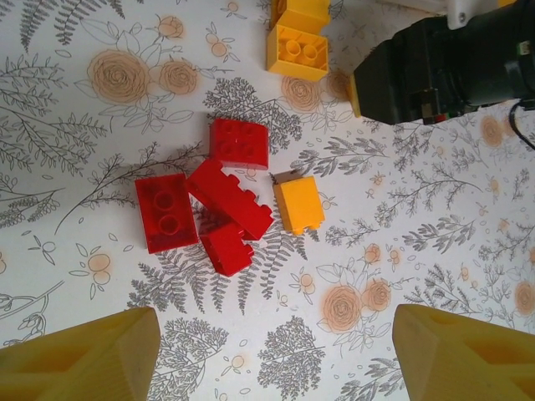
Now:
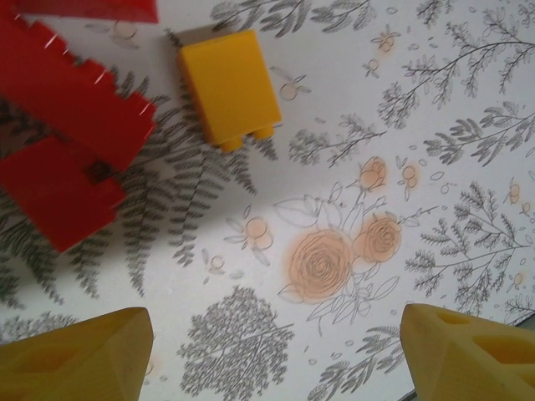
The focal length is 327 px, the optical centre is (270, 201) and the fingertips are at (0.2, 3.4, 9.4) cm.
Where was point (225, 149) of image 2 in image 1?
[294, 233]
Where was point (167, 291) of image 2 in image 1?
[256, 313]
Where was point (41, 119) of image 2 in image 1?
[230, 214]
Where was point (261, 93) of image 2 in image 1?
[315, 206]
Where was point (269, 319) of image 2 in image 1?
[311, 340]
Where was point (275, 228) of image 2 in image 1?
[316, 281]
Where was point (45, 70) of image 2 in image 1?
[233, 193]
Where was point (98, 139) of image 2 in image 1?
[249, 225]
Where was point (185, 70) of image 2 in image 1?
[279, 193]
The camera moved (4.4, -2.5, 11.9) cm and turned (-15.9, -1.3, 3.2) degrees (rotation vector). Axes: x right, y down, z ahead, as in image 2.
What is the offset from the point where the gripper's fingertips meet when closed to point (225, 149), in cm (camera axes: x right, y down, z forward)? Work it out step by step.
In image 1: (294, 233)
Lens distortion: small
With the camera's turn undone = (294, 233) rotated by (15.9, 1.3, -3.2) degrees = (301, 140)
Parallax in x = 301 - 225 = 76 px
Pixels from centre = 301 - 270 = 31 px
Depth = (focal length · move right - pixels from centre · move ahead) / parallax = (327 · 4.4 - 31 · 11.9) / 76 = (1438.8 - 368.9) / 76 = 1069.9 / 76 = 14.1 cm
Right of the camera = (x - centre x) · depth / focal length = (225 - 270) · 14.1 / 327 = -1.9 cm
Down from the camera = (y - centre y) · depth / focal length = (149 - 201) · 14.1 / 327 = -2.2 cm
From the fingertips = (right, down, depth) - fingertips = (-1.9, -2.2, 14.1) - (0.2, 3.4, 9.4) = (-2.1, -5.6, 4.7) cm
Between the fingers? no
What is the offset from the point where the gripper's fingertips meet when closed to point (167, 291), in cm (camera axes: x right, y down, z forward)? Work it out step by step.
In image 1: (256, 313)
Lens distortion: small
With the camera's turn undone = (256, 313) rotated by (15.9, 1.3, -3.2) degrees = (267, 219)
Parallax in x = 267 - 167 = 100 px
Pixels from centre = 267 - 270 = -3 px
Depth = (focal length · move right - pixels from centre · move ahead) / parallax = (327 · 4.4 - (-3) · 11.9) / 100 = (1438.8 - (-35.7)) / 100 = 1474.5 / 100 = 14.7 cm
Right of the camera = (x - centre x) · depth / focal length = (167 - 270) · 14.7 / 327 = -4.6 cm
Down from the camera = (y - centre y) · depth / focal length = (291 - 201) · 14.7 / 327 = 4.0 cm
From the fingertips = (right, down, depth) - fingertips = (-4.6, 4.0, 14.7) - (0.2, 3.4, 9.4) = (-4.8, 0.6, 5.3) cm
Between the fingers? no
